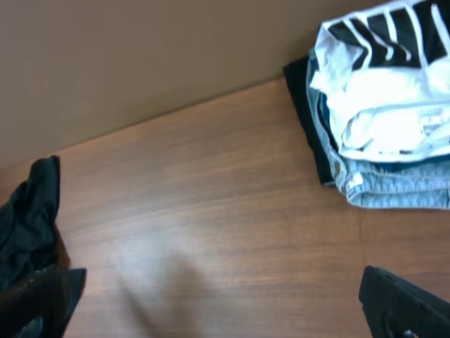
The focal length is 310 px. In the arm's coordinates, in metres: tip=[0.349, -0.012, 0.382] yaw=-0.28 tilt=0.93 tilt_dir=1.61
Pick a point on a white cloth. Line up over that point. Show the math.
White cloth: at (425, 101)
Going straight down, the gripper lands at: (330, 304)
Error right in the picture ~ 0.146 m
Error up in the picture ~ 0.211 m
Picture right, in the arm's axes = (cos(yaw), sin(yaw)) = (cos(-0.28), sin(-0.28)) = (0.961, -0.276)
Picture up, in the arm's axes = (-sin(yaw), cos(yaw)) = (0.276, 0.961)
Move = error right * picture right + error up * picture up = 0.146 * (0.961, -0.276) + 0.211 * (0.276, 0.961) = (0.199, 0.162) m
Goal = tip + move = (0.349, -0.012) + (0.199, 0.162) = (0.548, 0.150) m
Length of the move = sqrt(0.199**2 + 0.162**2) = 0.257 m
Lined up to begin with (within 0.02 m)? 0.257 >= 0.02, so no
